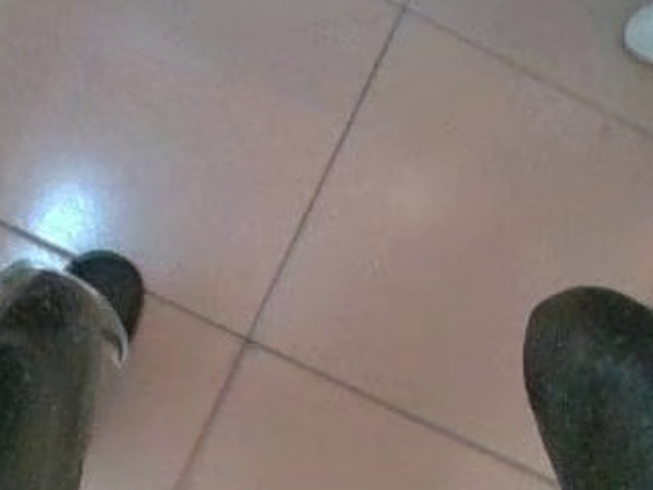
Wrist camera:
| depth reading for the spot at [402, 27] | 27.4 inches. |
| depth to the spot at [513, 153] | 27.9 inches. |
| estimated depth of the spot at [104, 169] | 25.7 inches. |
| distance camera to the spot at [48, 46] | 25.5 inches. |
| 3D dist the spot at [402, 27] to the spot at [450, 476] | 14.7 inches. |
| the spot at [513, 153] to the spot at [268, 159] straight line | 8.1 inches. |
| camera depth of the spot at [390, 114] | 27.3 inches. |
| the spot at [268, 159] depth | 26.6 inches. |
